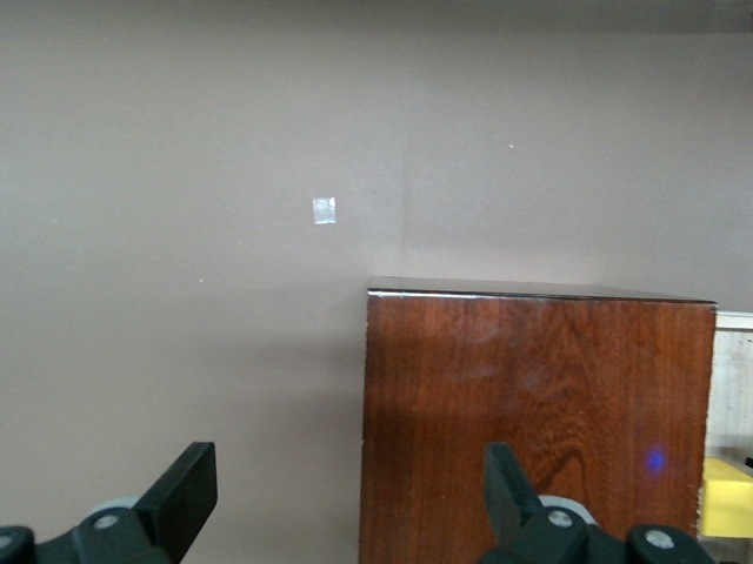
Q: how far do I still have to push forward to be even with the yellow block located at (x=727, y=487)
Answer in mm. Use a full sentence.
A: Looking down the gripper's axis, the fingertips are behind the yellow block located at (x=727, y=487) by 209 mm.
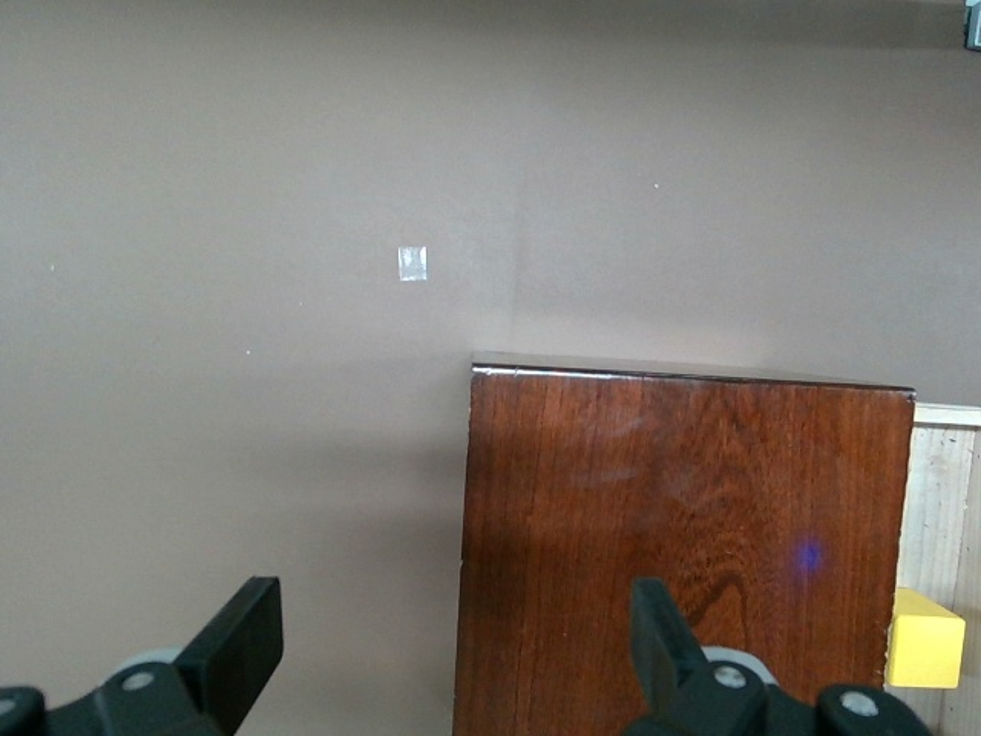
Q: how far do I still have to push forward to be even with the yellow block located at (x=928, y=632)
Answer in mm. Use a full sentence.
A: Looking down the gripper's axis, the fingertips are behind the yellow block located at (x=928, y=632) by 221 mm.
